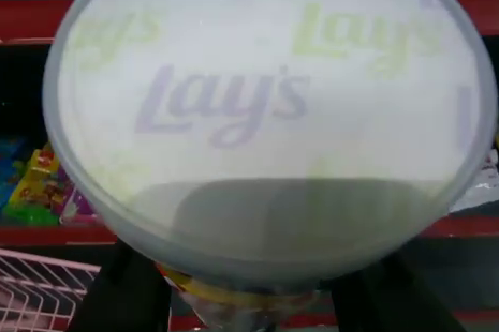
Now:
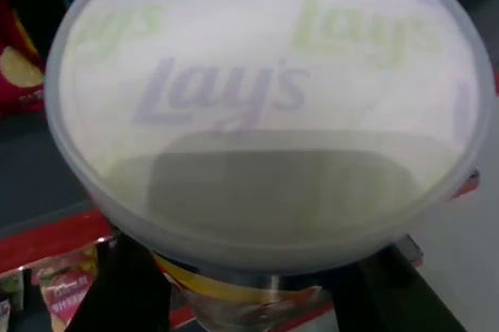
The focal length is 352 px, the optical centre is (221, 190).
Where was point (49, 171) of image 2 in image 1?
out of view
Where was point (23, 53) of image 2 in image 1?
out of view
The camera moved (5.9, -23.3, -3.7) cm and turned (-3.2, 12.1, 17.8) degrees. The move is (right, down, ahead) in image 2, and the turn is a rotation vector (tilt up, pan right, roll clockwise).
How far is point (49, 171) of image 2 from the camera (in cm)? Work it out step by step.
Match in image 1: out of view, so can't triangulate
Depth by eye ~ 38.5 cm
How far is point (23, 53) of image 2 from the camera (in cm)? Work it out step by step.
Match in image 1: out of view, so can't triangulate
Depth by eye ~ 41.9 cm
